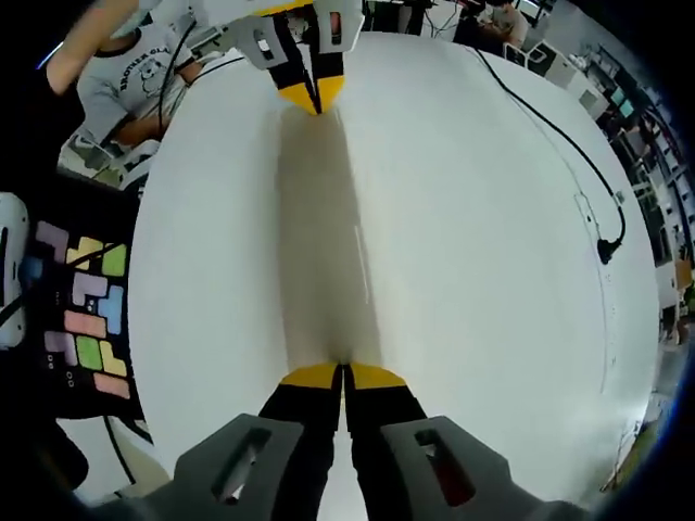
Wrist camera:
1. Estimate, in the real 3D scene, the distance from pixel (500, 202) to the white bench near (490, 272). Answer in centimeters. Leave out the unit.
7.4
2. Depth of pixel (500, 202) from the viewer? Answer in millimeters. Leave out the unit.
178
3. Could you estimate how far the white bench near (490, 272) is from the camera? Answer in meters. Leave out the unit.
0.160
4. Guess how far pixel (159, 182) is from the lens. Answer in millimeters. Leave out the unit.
193
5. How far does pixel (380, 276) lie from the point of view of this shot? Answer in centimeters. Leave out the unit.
16.1
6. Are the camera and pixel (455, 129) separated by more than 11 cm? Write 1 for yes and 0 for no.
1
